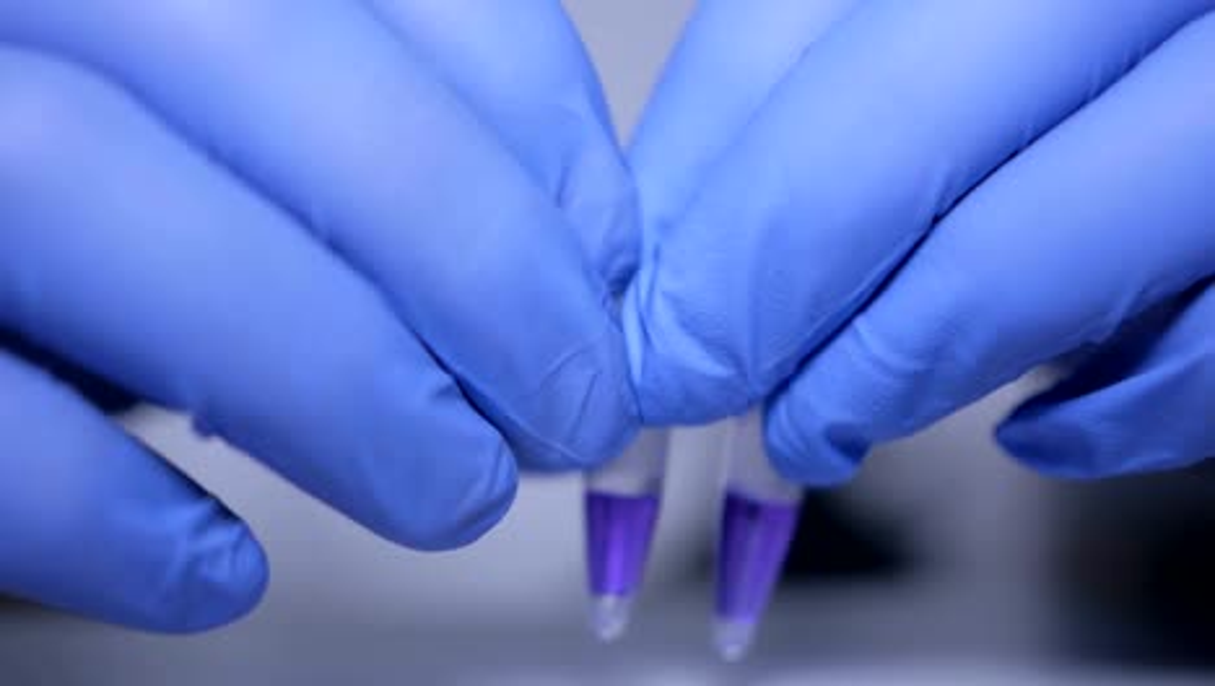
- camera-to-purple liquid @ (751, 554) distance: 16.7 cm
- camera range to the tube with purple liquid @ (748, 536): 16.7 cm
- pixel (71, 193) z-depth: 13.2 cm
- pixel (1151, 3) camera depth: 14.5 cm
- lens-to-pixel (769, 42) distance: 15.4 cm
